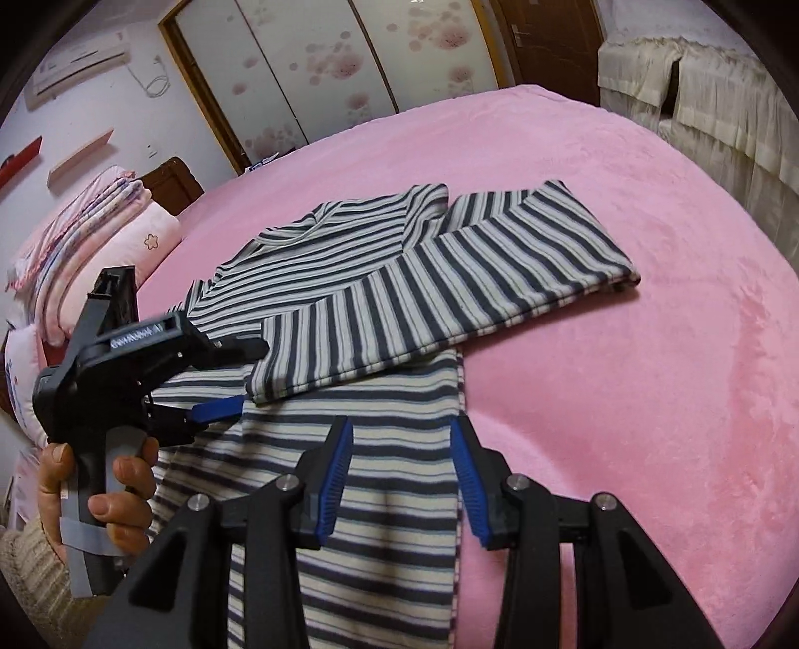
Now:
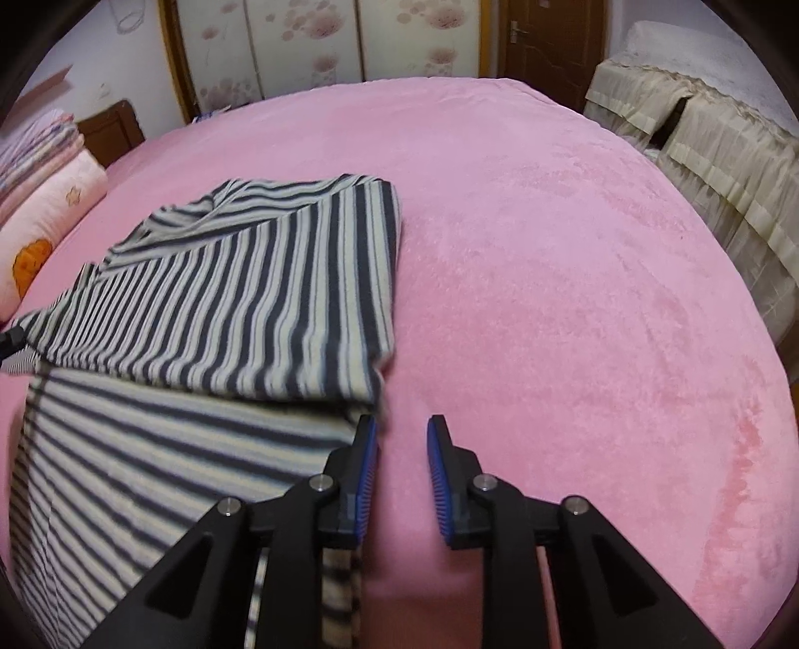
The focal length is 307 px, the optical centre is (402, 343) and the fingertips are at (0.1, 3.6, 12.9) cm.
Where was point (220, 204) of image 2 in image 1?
[322, 219]
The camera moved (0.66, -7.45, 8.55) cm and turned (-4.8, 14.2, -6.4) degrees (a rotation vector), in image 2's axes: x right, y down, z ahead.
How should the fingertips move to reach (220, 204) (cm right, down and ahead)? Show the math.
In image 1: (322, 219)
Lens distortion: too large to triangulate
Depth by eye ≈ 23.7 cm
Right of the camera ≈ -17.7 cm
Down from the camera ≈ -13.5 cm
From the fingertips = (right, down, depth) − fingertips = (-17.7, -13.5, 23.7) − (0.1, 3.6, 12.9) = (-17.8, -17.1, 10.8) cm
Between the fingers? no
